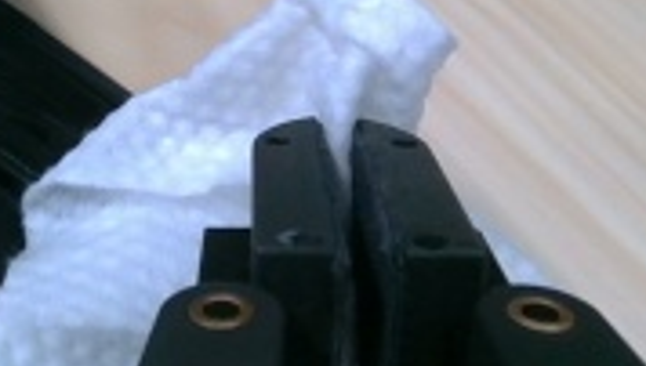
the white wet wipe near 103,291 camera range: 8.9 cm
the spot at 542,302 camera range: 7.1 cm
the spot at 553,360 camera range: 6.4 cm
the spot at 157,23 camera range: 17.8 cm
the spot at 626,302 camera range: 14.7 cm
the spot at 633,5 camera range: 18.5 cm
